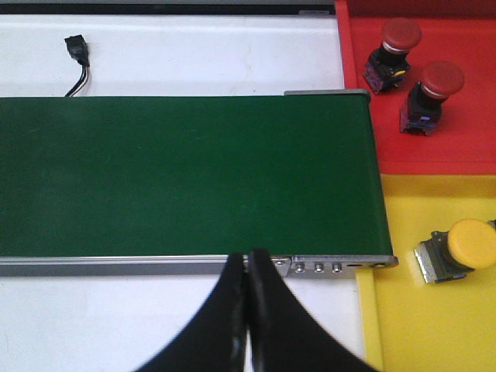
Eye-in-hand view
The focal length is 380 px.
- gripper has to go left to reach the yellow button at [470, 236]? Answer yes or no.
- No.
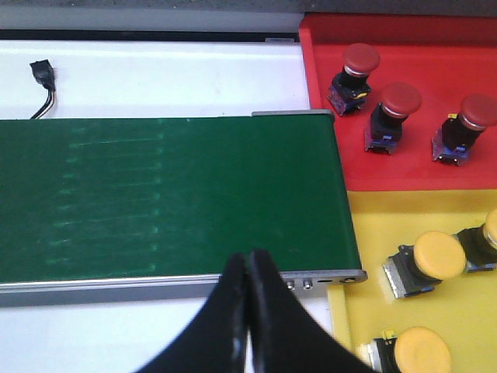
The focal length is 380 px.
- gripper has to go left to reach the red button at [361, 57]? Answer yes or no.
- No.
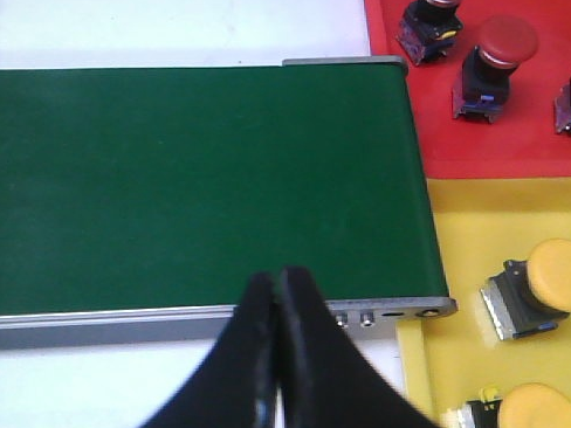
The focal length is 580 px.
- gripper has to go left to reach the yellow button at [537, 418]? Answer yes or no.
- No.
